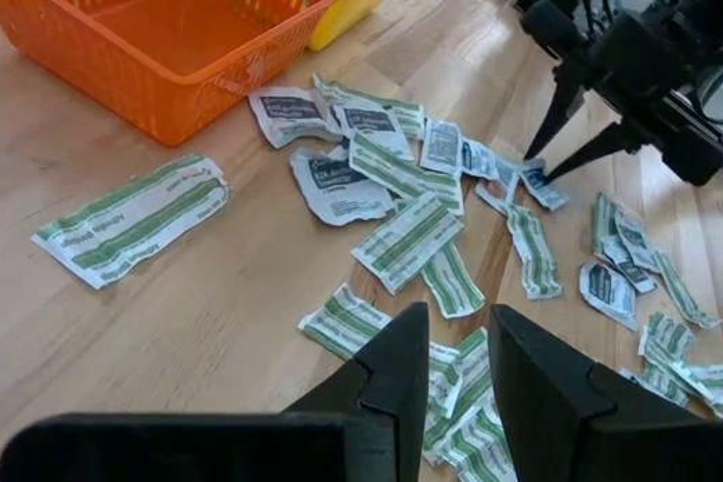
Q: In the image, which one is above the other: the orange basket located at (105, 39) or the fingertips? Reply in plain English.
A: The orange basket located at (105, 39) appears above the fingertips in the image.
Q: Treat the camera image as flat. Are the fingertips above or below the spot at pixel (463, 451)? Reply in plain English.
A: In the camera image, the fingertips are above the spot at pixel (463, 451).
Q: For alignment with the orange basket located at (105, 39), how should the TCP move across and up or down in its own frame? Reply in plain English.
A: The sideways and vertical offset from the gripper's axis to the orange basket located at (105, 39) is 13.5 centimetres left and 7.5 centimetres up.
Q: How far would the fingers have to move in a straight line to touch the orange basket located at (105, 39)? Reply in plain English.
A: Distance from the claw tips to the orange basket located at (105, 39) is estimated at 18.2 centimetres.
